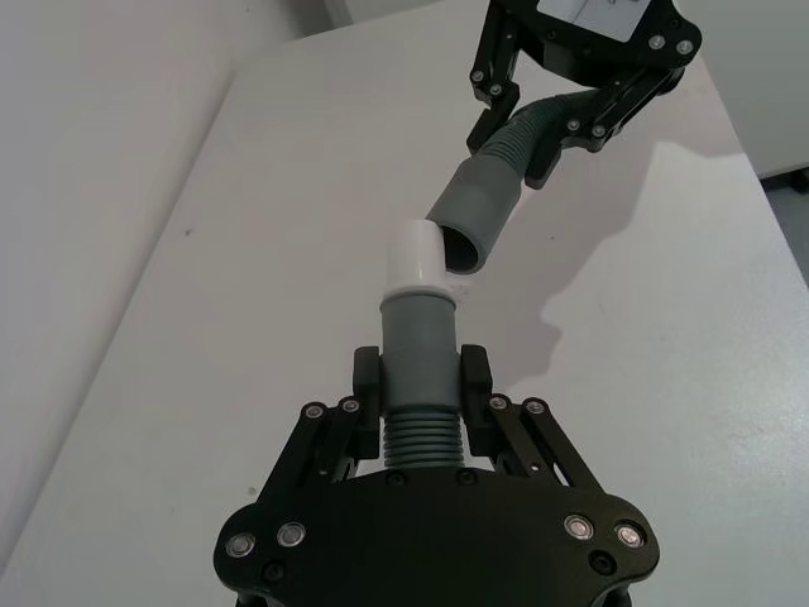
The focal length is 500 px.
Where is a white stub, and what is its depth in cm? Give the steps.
Location: (416, 257)
Endpoints: (387, 261), (444, 258)
Size in the image = √((444 − 387)² + (261 − 258)²) = 57 px
True size ≈ 2.0 cm
Depth = focal length × true size ÷ size in the image = 500 × 2.0 ÷ 57 = 17.5 cm
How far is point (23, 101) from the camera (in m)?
0.384
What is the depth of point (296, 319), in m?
0.387
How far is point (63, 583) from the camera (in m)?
0.287
